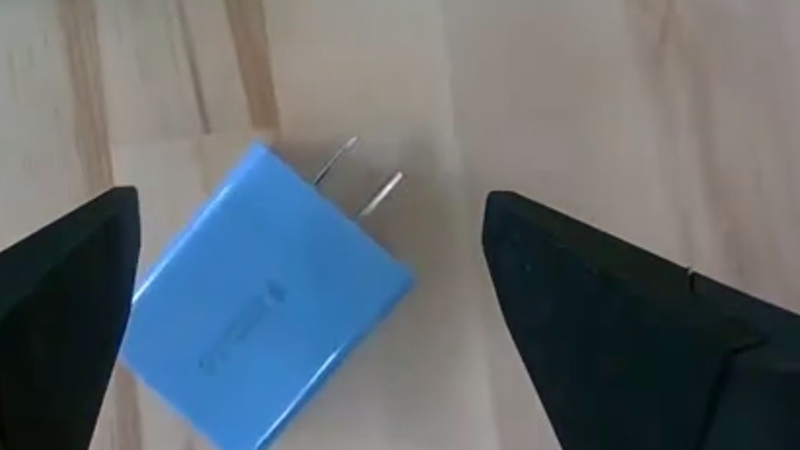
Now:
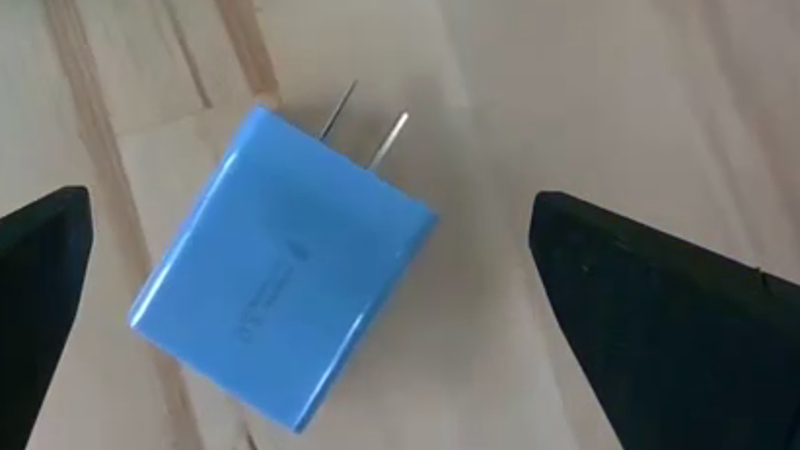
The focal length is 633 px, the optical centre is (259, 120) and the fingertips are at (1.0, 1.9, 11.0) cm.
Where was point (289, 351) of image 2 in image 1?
[252, 384]
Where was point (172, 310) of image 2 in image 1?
[148, 330]
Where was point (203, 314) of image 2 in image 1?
[177, 338]
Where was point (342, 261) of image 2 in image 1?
[317, 308]
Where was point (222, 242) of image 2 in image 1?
[204, 272]
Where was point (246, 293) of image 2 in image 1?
[220, 322]
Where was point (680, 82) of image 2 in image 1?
[661, 180]
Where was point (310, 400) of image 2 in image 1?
[266, 434]
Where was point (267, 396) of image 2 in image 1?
[222, 428]
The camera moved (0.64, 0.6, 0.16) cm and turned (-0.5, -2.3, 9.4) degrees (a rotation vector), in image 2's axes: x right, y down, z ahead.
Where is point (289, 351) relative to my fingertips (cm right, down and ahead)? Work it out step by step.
Same point in image 1: (252, 384)
Lens distortion: small
Corrected for the turn = (252, 384) rotated by (0.5, 2.3, -9.4) degrees = (320, 374)
Disparity in x = 320 - 289 = 31 px
Pixels from centre = 320 - 259 = 61 px
Depth = (focal length · move right - pixels from centre · move ahead) / disparity = (633 · 0.64 - 61 · 0.16) / 31 = (405.12 - 9.76) / 31 = 395.36 / 31 = 12.8 cm
Right of the camera = (x - centre x) · depth / focal length = (289 - 259) · 12.8 / 633 = 0.6 cm
Down from the camera = (y - centre y) · depth / focal length = (351 - 120) · 12.8 / 633 = 4.7 cm
From the fingertips = (right, down, depth) - fingertips = (0.6, 4.7, 12.8) - (1.0, 1.9, 11.0) = (-0.4, 2.8, 1.8) cm
Would closing now pinch that exact spot? no
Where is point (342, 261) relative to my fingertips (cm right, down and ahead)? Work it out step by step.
Same point in image 1: (317, 308)
Lens distortion: small
Corrected for the turn = (317, 308) rotated by (0.5, 2.3, -9.4) degrees = (372, 289)
Disparity in x = 372 - 342 = 30 px
Pixels from centre = 372 - 259 = 113 px
Depth = (focal length · move right - pixels from centre · move ahead) / disparity = (633 · 0.64 - 113 · 0.16) / 30 = (405.12 - 18.08) / 30 = 387.04 / 30 = 12.9 cm
Right of the camera = (x - centre x) · depth / focal length = (342 - 259) · 12.9 / 633 = 1.7 cm
Down from the camera = (y - centre y) · depth / focal length = (261 - 120) · 12.9 / 633 = 2.9 cm
From the fingertips = (right, down, depth) - fingertips = (1.7, 2.9, 12.9) - (1.0, 1.9, 11.0) = (0.7, 1.0, 1.9) cm
Would closing now pinch that exact spot? maybe
